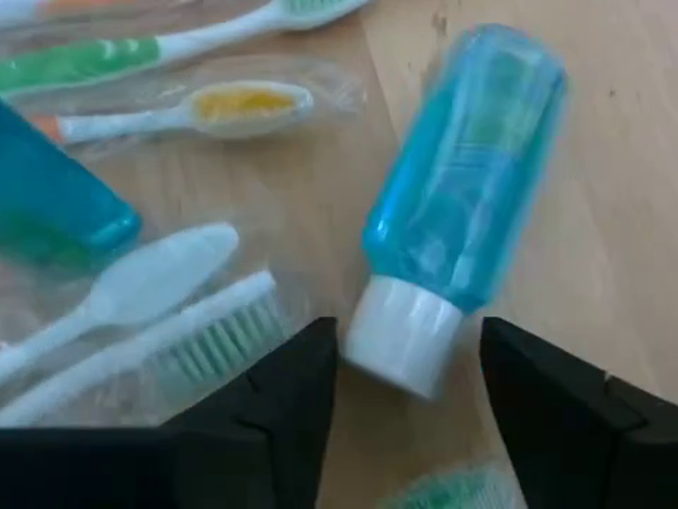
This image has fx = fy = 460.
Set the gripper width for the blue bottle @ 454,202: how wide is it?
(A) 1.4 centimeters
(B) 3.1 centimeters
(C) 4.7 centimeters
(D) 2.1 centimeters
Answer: (B) 3.1 centimeters
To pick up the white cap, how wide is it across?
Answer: 2.2 centimeters
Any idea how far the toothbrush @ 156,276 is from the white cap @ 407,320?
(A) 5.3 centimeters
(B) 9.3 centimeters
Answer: (A) 5.3 centimeters
